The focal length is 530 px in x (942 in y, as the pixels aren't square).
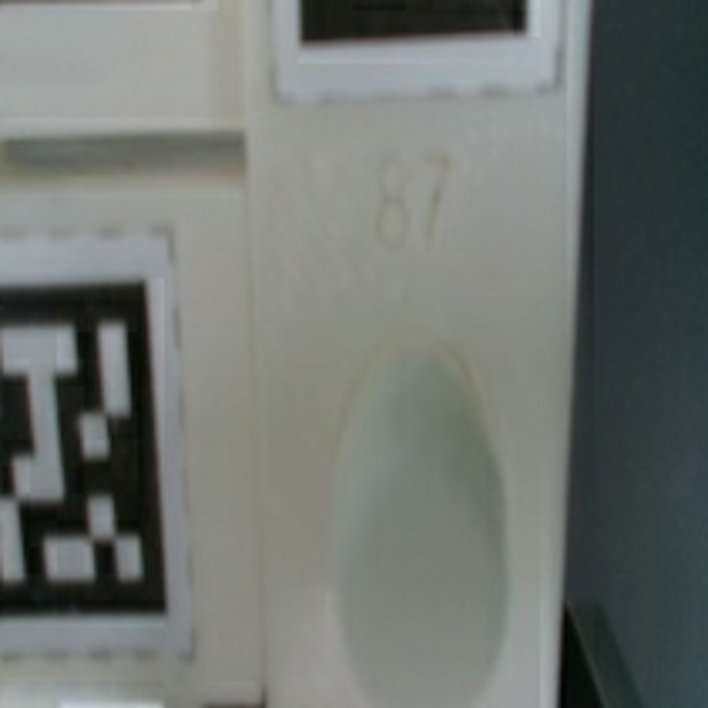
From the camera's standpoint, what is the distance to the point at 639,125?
0.468ft

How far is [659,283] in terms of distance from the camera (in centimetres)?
14.8

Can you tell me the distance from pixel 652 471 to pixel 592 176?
2.08 inches

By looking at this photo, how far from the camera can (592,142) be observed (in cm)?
14.4

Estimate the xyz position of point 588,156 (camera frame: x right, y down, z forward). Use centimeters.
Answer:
(6.4, -3.0, 14.4)

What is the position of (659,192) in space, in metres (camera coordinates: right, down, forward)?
(0.083, -0.025, 0.145)

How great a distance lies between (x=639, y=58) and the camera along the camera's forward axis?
140mm

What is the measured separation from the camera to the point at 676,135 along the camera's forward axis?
0.143 metres

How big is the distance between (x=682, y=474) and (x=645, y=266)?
0.038m

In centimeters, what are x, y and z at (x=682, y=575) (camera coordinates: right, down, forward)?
(9.9, 3.8, 15.9)

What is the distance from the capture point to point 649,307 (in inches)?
5.87

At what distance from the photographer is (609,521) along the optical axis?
0.518ft

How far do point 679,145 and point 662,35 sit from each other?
0.017 meters

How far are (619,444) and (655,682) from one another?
0.046 metres

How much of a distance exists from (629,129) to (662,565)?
0.074 metres

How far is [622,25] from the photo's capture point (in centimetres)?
13.9

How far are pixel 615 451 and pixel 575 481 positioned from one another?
0.041 feet

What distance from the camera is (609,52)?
140mm
